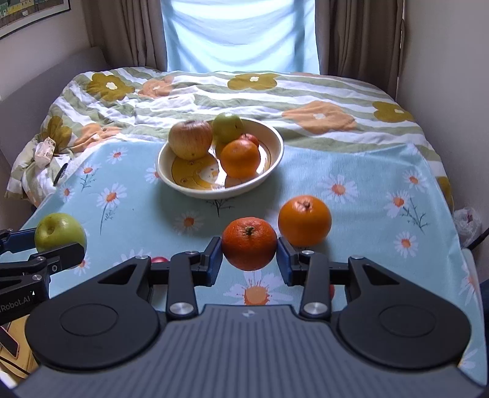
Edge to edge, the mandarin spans 1.3 in.
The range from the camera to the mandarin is 5.0 in.
